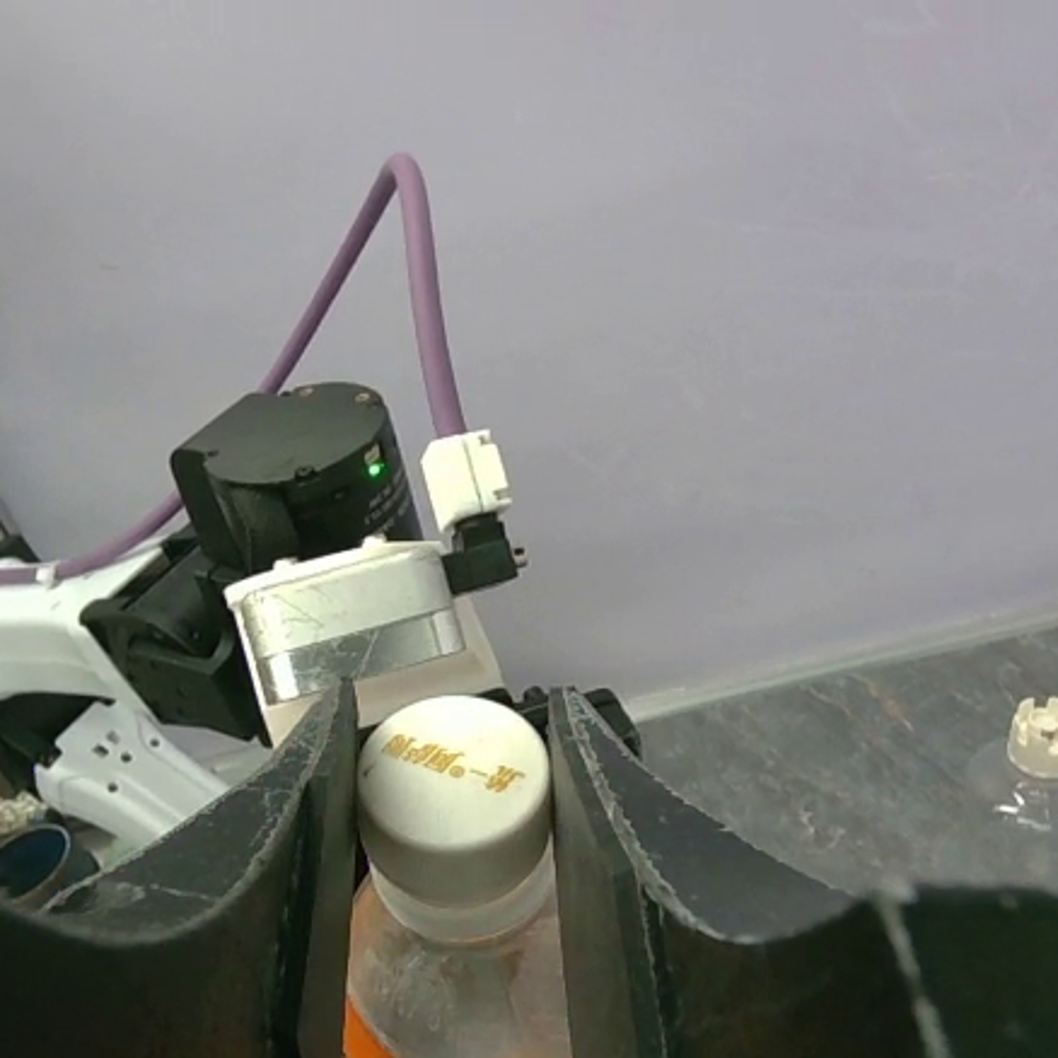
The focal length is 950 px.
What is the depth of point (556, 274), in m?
0.636
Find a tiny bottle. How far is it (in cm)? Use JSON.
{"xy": [457, 996], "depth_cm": 14.8}
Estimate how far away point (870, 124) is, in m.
0.595
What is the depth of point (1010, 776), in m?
0.488
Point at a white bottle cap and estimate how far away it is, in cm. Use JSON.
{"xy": [1047, 730], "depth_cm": 46.2}
